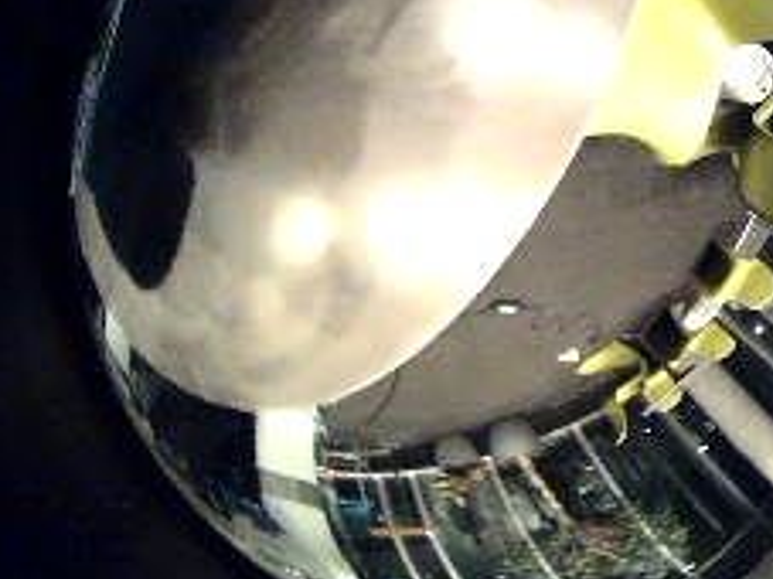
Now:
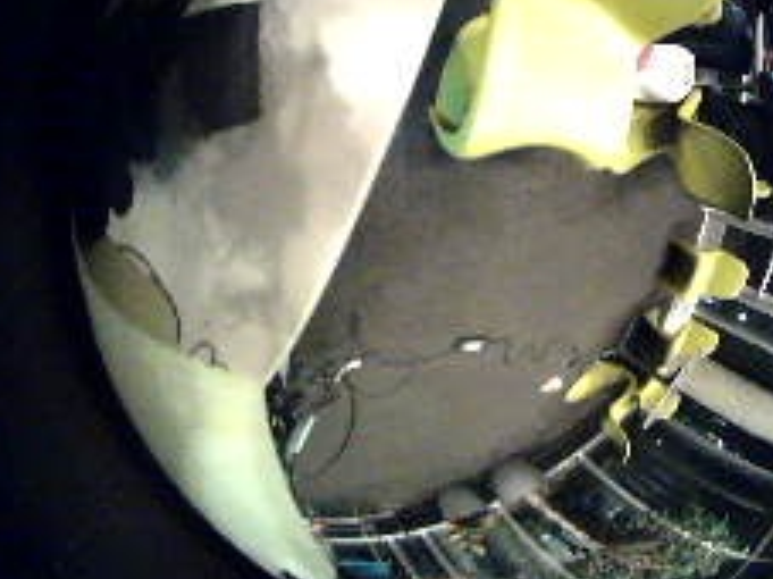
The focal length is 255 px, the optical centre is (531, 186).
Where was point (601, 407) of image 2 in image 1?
[608, 385]
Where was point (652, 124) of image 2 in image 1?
[721, 121]
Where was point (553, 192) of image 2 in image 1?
[613, 173]
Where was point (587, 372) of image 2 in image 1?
[603, 350]
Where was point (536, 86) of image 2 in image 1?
[633, 76]
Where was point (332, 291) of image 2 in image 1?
hidden
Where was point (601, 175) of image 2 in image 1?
[662, 163]
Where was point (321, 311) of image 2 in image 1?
hidden
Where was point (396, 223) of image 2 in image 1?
hidden
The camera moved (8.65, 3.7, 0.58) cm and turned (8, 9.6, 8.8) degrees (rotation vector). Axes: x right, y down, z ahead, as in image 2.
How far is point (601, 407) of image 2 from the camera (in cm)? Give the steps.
Match in image 1: (608, 385)
Lens distortion: too large to triangulate
Depth ≈ 247.9 cm
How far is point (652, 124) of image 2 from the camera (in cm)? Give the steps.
Match in image 1: (721, 121)
Lens distortion: too large to triangulate
Depth ≈ 139.6 cm
